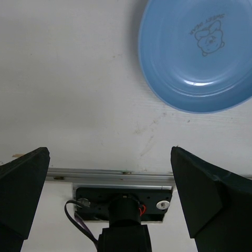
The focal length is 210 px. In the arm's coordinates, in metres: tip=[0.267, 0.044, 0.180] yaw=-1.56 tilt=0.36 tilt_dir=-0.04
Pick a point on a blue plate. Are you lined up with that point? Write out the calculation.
Blue plate: pixel (209, 52)
Spot straight below the gripper: (110, 80)
Gap right in the picture ≈ 0.134 m
Gap up in the picture ≈ 0.039 m
Picture right, in the arm's axes = (cos(yaw), sin(yaw)) = (cos(-1.56), sin(-1.56)) = (0.011, -1.000)
Picture up, in the arm's axes = (-sin(yaw), cos(yaw)) = (1.000, 0.011)
Move = gap right × picture right + gap up × picture up = 0.134 × (0.011, -1.000) + 0.039 × (1.000, 0.011) = (0.040, -0.134) m
Goal = tip + move = (0.267, 0.044) + (0.040, -0.134) = (0.307, -0.090) m
Length of the move = √(0.040² + (-0.134)²) = 0.140 m
Lined up (within 0.02 m)? 0.140 ≥ 0.02, so no
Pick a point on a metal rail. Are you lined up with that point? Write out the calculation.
Metal rail: pixel (104, 172)
Spot straight below the gripper: (110, 80)
Gap right in the picture ≈ -0.015 m
Gap up in the picture ≈ -0.182 m
Picture right, in the arm's axes = (cos(yaw), sin(yaw)) = (cos(-1.56), sin(-1.56)) = (0.011, -1.000)
Picture up, in the arm's axes = (-sin(yaw), cos(yaw)) = (1.000, 0.011)
Move = gap right × picture right + gap up × picture up = -0.015 × (0.011, -1.000) + (-0.182) × (1.000, 0.011) = (-0.182, 0.013) m
Goal = tip + move = (0.267, 0.044) + (-0.182, 0.013) = (0.085, 0.057) m
Length of the move = √((-0.182)² + 0.013²) = 0.182 m
Lined up (within 0.02 m)? 0.182 ≥ 0.02, so no
